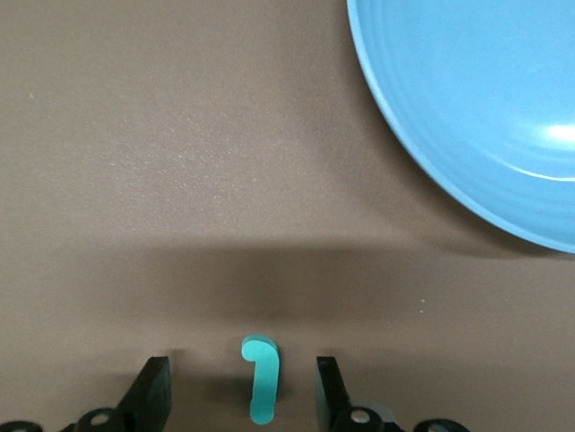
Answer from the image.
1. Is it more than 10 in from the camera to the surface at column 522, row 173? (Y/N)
N.
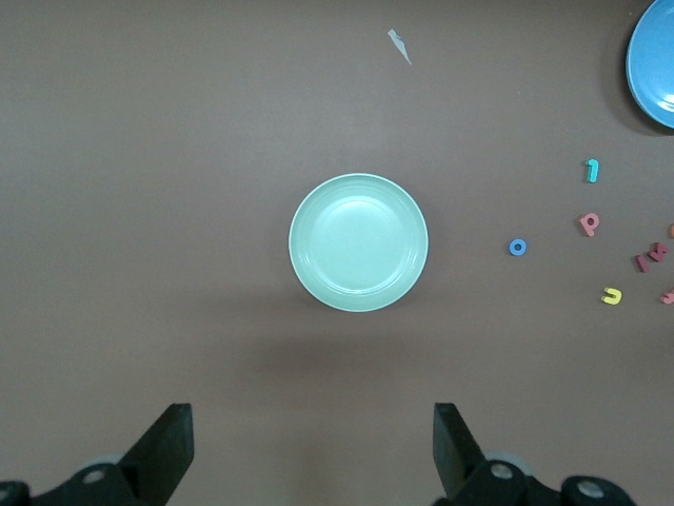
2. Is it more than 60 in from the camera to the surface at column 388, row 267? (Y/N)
N.
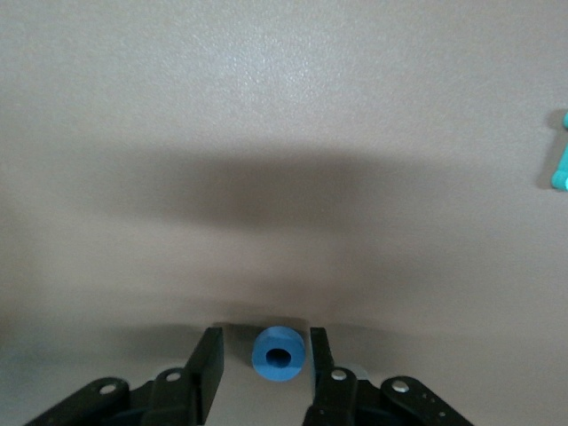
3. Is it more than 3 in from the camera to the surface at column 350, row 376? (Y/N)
Y.
